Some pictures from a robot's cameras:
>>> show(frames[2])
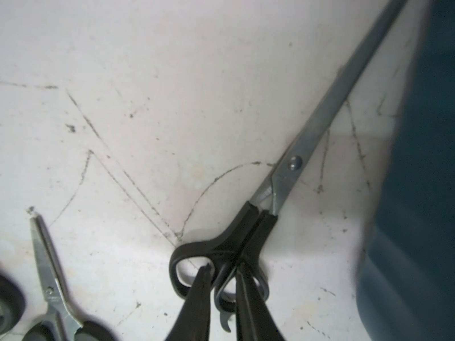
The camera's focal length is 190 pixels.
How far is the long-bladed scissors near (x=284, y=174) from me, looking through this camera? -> ~8.7 centimetres.
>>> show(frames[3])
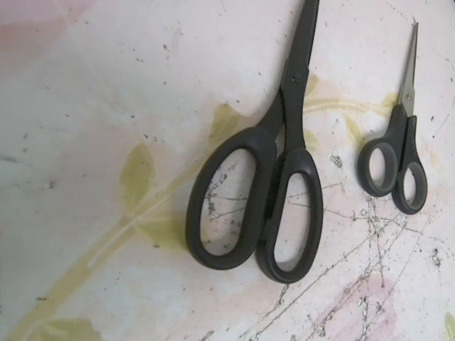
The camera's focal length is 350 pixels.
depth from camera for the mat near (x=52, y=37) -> ~15.7 centimetres.
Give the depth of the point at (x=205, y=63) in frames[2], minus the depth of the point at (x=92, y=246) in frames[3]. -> -8.0 centimetres.
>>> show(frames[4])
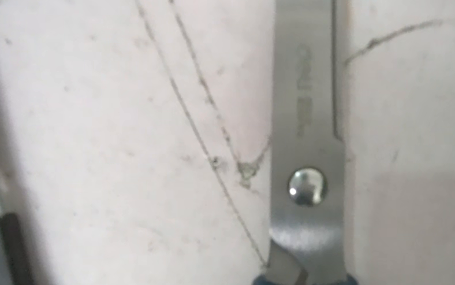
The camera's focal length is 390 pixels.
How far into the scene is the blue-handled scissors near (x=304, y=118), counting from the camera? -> ~7.5 centimetres.
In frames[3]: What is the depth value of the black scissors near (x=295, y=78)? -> ~18.6 centimetres.
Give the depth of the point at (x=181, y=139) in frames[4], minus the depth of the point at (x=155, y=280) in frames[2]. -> -2.3 centimetres.
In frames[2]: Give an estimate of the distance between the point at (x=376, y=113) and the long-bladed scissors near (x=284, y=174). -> ~4.4 centimetres.
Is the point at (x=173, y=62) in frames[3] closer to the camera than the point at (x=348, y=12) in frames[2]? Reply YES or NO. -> NO.
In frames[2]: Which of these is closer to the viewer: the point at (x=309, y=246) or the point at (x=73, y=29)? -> The point at (x=73, y=29).
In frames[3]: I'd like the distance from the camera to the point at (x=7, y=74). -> ~15.1 centimetres.
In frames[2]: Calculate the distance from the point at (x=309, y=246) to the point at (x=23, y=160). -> ~14.0 centimetres.
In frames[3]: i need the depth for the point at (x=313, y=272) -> ~18.5 centimetres.
